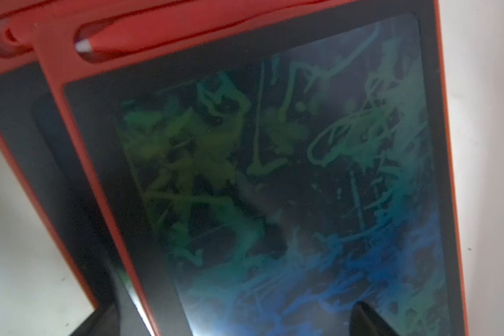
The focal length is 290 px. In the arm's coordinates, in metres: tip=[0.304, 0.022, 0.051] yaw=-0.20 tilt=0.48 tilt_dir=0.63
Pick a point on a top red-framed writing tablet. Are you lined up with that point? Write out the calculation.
Top red-framed writing tablet: at (279, 190)
Spot straight below the gripper: (228, 295)
Error right in the image ~ 0.019 m
Error up in the image ~ 0.037 m
Image right, in the arm's axes = (cos(yaw), sin(yaw)) = (cos(-0.20), sin(-0.20)) = (0.980, -0.199)
Image up, in the arm's axes = (-sin(yaw), cos(yaw)) = (0.199, 0.980)
Move = error right * image right + error up * image up = 0.019 * (0.980, -0.199) + 0.037 * (0.199, 0.980) = (0.026, 0.032) m
New position = tip + move = (0.304, 0.022) + (0.026, 0.032) = (0.330, 0.054) m
Distance to move = sqrt(0.026**2 + 0.032**2) = 0.041 m
Lined up (within 0.02 m)? 0.041 >= 0.02, so no
